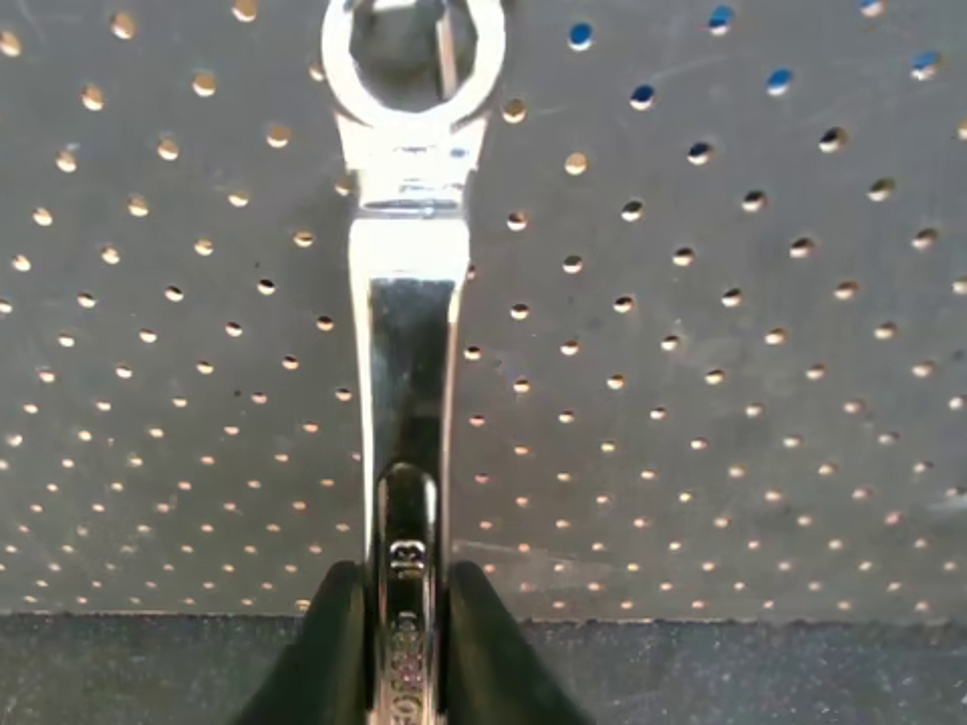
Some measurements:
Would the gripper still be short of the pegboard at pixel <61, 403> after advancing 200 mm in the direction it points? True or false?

False.

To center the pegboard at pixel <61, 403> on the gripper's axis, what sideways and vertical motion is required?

Move 112 mm left and 30 mm down.

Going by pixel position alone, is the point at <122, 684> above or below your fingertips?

In the image, the point at <122, 684> is below the fingertips.

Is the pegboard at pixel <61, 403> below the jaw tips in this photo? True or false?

False.

